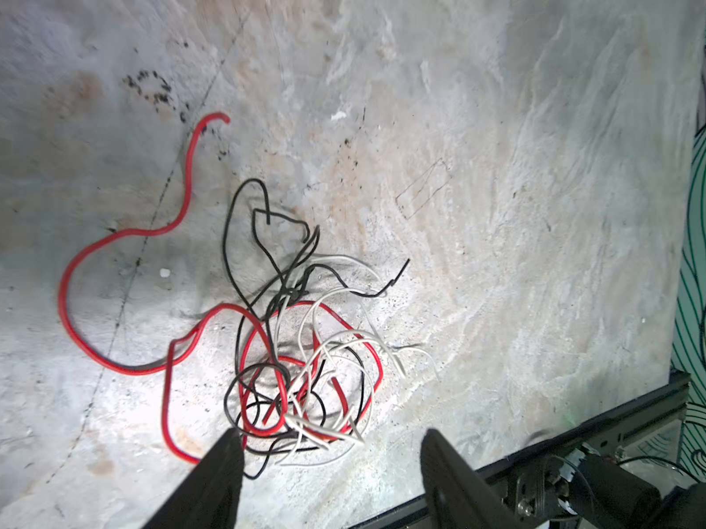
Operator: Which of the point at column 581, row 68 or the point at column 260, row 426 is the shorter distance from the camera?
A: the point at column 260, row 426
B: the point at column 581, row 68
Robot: A
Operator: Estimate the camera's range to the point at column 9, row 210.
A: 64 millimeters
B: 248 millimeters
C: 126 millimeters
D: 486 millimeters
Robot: C
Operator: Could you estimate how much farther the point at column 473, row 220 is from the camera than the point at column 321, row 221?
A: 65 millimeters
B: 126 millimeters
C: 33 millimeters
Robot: A
